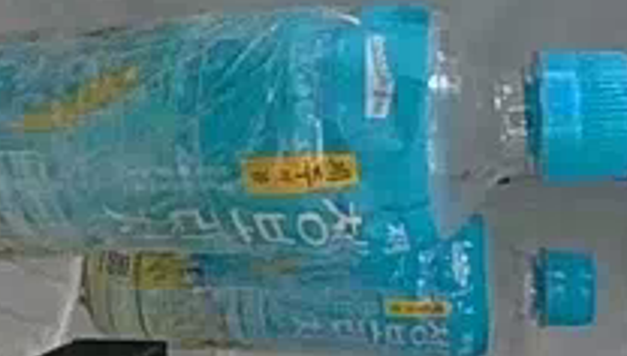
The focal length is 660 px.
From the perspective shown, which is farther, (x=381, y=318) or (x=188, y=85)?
(x=381, y=318)

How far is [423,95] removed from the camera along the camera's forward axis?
0.14 meters

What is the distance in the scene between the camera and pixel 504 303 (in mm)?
407

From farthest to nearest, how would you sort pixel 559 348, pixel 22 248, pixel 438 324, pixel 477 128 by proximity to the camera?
pixel 559 348
pixel 438 324
pixel 22 248
pixel 477 128

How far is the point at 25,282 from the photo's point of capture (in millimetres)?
261

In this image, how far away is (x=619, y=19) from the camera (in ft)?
0.92

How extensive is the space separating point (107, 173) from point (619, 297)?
1.112ft

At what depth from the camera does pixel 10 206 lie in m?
0.17

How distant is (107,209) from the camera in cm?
16.1

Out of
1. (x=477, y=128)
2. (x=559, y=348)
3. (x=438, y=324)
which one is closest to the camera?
(x=477, y=128)

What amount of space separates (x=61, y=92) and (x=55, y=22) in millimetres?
136

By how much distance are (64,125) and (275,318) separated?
128 mm

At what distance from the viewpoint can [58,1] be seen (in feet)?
0.93

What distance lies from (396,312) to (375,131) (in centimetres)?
12.5

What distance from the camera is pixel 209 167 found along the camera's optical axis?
150 millimetres

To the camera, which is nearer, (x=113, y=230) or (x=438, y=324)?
(x=113, y=230)

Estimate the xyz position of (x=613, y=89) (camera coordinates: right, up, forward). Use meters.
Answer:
(0.065, 0.019, 0.135)

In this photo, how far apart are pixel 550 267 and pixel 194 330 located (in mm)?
145

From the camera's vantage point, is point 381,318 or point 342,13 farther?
point 381,318

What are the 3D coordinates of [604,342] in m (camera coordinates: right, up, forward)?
(0.177, -0.100, 0.381)

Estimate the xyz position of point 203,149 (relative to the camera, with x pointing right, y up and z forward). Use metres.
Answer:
(-0.024, 0.006, 0.149)

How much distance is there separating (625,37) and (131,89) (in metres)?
0.23

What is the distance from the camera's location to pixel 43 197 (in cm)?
16.4
